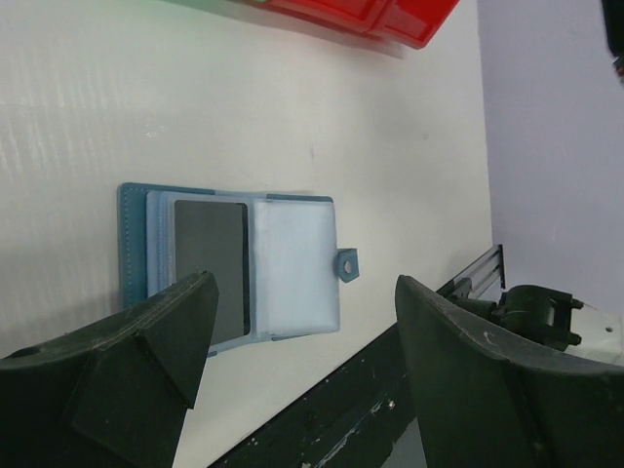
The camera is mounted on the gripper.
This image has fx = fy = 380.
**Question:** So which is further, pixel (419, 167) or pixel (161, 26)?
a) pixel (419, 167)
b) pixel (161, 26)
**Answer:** a) pixel (419, 167)

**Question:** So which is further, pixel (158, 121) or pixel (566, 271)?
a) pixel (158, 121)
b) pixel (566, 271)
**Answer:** b) pixel (566, 271)

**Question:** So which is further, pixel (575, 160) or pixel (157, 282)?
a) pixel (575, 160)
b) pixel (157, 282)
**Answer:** a) pixel (575, 160)

